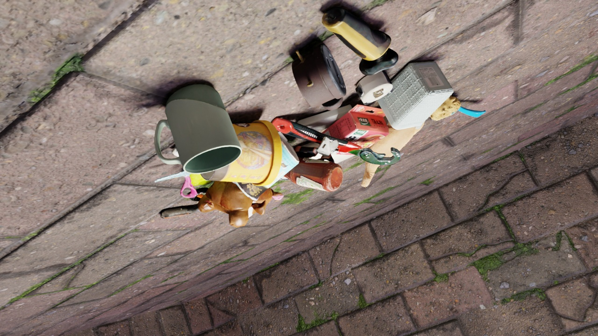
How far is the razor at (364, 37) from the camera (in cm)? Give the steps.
Edges: (336, 7), (386, 69)
Real size parallel to the image plane ≈ 11.5 cm
Size in the image = sqrt((386 - 336)^2 + (69 - 7)^2) = 80 px
Focal length ≈ 430 px
Depth = focal length * real size / size in the image = 430 * 11.5 / 80 = 61.8 cm
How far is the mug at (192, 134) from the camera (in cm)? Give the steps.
Edges: (197, 83), (197, 173)
Real size parallel to the image plane ≈ 12.7 cm
Size in the image = 173 - 83 = 90 px
Depth = focal length * real size / size in the image = 430 * 12.7 / 90 = 60.7 cm
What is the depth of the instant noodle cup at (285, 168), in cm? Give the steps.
Edges: (290, 145), (246, 196)
Real size parallel to the image plane ≈ 13.6 cm
Size in the image = sqrt((290 - 246)^2 + (196 - 145)^2) = 67 px
Depth = focal length * real size / size in the image = 430 * 13.6 / 67 = 87.3 cm
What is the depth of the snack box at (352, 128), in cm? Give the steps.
Edges: (325, 130), (388, 130)
Real size parallel to the image plane ≈ 13.2 cm
Size in the image = 388 - 325 = 63 px
Depth = focal length * real size / size in the image = 430 * 13.2 / 63 = 90.1 cm
